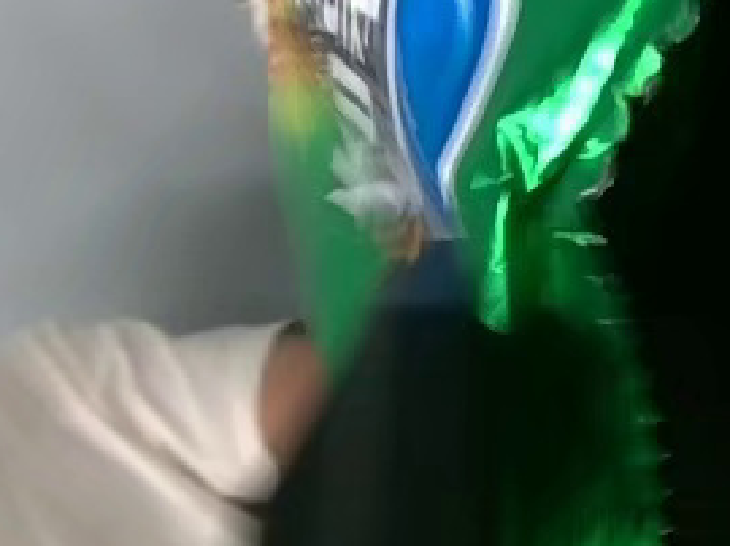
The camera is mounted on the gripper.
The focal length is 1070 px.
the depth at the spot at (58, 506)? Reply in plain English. Measured from the camera, the spot at (58, 506) is 65.6 centimeters away.
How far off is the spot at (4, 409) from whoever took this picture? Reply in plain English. The range from the camera to the spot at (4, 409) is 69.7 centimeters.
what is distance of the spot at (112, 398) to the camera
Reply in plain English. As far as I can tell, the spot at (112, 398) is 68.0 centimeters from the camera.
